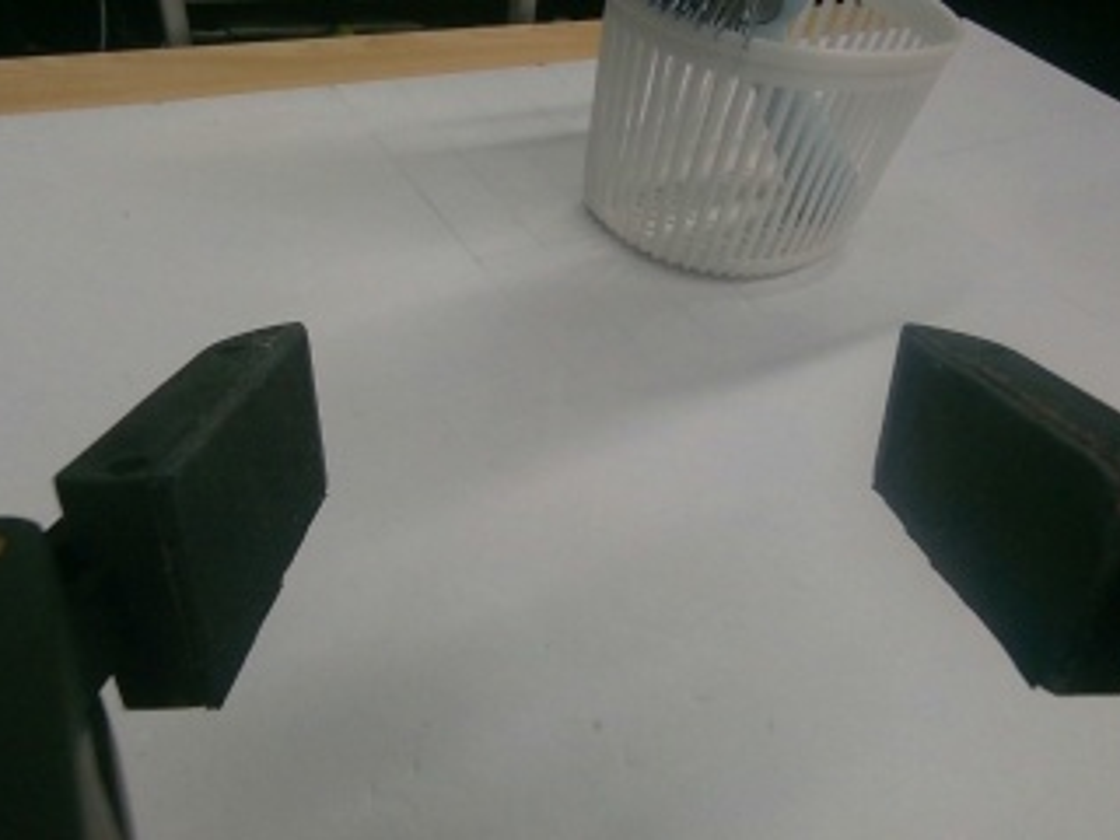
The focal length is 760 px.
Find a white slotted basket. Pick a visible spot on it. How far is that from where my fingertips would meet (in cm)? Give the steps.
Where the fingertips would meet: pixel (597, 387), depth ≈ 10.8 cm
White slotted basket: pixel (747, 127), depth ≈ 25.8 cm
Forward = object depth - fingertip depth = 25.8 - 10.8 = 15.0 cm
Right of the fingertips ≈ 5.8 cm
Down from the fingertips ≈ -9.5 cm
Distance = sqrt(forward^2 + right^2 + down^2) = sqrt(15.0^2 + 5.8^2 + (-9.5)^2) = 18.7 cm
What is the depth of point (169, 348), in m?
0.23
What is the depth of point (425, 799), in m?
0.16
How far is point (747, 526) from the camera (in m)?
0.23
